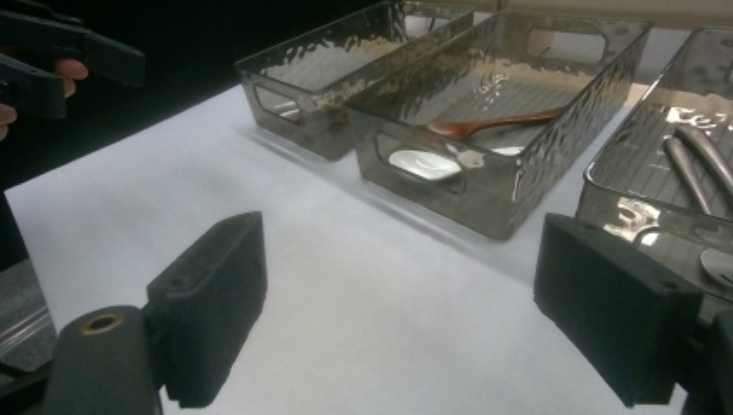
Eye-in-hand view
Operator: What distance is the surface at column 384, row 92 from the camera at?
Robot: 341 mm.
Operator: Which sits closer to the camera, the surface at column 254, row 61 or the surface at column 161, row 286, in this frame?
Robot: The surface at column 161, row 286.
Operator: Camera distance of the surface at column 469, row 389?
Robot: 202 mm.
Operator: How much distance separates the camera from the surface at column 569, row 54?
Robot: 407 mm.
